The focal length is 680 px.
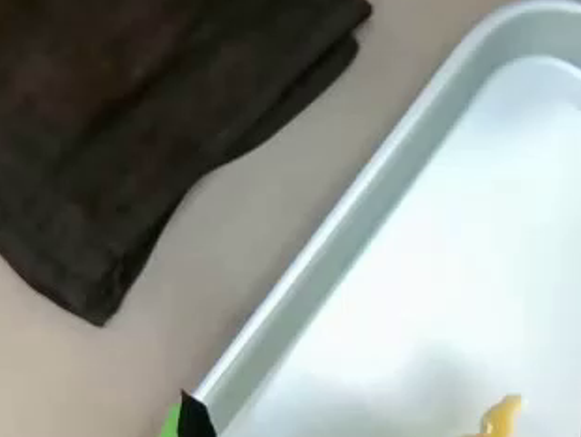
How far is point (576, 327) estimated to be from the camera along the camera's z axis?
0.821 feet

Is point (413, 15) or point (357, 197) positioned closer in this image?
point (357, 197)

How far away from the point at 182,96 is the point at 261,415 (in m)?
0.121

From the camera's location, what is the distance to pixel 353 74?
0.869 feet

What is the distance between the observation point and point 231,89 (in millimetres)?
254

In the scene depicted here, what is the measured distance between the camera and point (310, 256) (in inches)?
8.88

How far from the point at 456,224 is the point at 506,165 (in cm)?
3.2

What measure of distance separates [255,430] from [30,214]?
4.50 inches

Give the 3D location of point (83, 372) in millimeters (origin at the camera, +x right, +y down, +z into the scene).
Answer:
(-78, 57, 246)

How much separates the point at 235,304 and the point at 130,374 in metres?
0.047

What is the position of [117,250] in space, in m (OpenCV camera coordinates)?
(-0.063, 0.012, 0.243)

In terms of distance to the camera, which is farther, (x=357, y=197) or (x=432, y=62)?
(x=432, y=62)

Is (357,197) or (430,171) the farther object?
(430,171)

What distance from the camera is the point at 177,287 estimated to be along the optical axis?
25.1 cm

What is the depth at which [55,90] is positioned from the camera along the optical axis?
0.253m

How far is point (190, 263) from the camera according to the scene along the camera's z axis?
252 millimetres

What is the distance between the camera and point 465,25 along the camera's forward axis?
26.9 centimetres
